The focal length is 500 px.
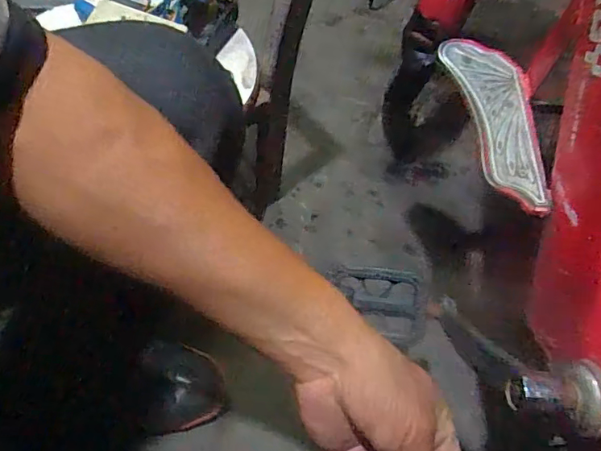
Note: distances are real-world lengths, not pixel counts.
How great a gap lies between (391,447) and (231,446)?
35.9 cm

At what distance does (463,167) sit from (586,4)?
1.498 ft

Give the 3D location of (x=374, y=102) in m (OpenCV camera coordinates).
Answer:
(0.132, -0.219, 0.888)

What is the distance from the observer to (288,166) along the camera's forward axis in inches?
31.78

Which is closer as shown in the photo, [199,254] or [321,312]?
[199,254]

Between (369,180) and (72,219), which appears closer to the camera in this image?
(72,219)

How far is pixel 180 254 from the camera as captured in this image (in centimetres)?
25.2

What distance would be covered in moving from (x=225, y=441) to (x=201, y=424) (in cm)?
3.4

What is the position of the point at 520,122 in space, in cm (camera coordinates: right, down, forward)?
(19.0, -8.9, 43.0)

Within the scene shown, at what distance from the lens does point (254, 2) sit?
1183 mm

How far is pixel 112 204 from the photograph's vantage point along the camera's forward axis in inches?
9.35

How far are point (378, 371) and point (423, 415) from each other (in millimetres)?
33

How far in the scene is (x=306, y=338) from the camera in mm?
280

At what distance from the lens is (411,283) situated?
461mm

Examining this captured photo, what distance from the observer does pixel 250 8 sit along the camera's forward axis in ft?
3.91

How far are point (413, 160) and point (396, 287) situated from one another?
1.374ft

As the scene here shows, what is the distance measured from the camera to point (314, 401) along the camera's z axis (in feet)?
0.95

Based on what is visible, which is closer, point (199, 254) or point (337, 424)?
point (199, 254)

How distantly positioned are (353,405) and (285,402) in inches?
13.45

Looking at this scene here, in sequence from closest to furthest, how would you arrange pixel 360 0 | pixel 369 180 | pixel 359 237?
pixel 359 237, pixel 369 180, pixel 360 0

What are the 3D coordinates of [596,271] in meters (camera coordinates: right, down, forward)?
(0.224, 0.035, 0.377)

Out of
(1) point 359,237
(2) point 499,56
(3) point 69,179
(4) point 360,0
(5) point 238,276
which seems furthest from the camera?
(4) point 360,0

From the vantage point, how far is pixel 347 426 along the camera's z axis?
11.47 inches
